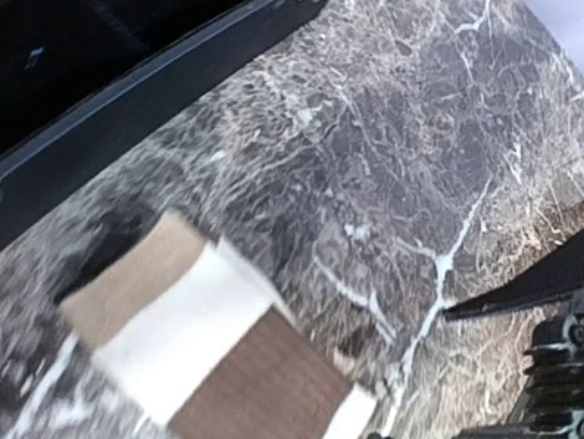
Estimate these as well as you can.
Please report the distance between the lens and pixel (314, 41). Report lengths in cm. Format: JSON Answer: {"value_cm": 34.4}
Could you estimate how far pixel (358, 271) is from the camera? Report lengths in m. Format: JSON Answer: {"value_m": 0.292}
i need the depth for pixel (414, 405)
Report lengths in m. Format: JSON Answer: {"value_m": 0.280}
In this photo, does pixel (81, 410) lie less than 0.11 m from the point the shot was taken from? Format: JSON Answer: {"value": false}
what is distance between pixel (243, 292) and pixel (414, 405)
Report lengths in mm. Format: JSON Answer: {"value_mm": 127}
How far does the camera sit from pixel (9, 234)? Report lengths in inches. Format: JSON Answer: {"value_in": 7.8}
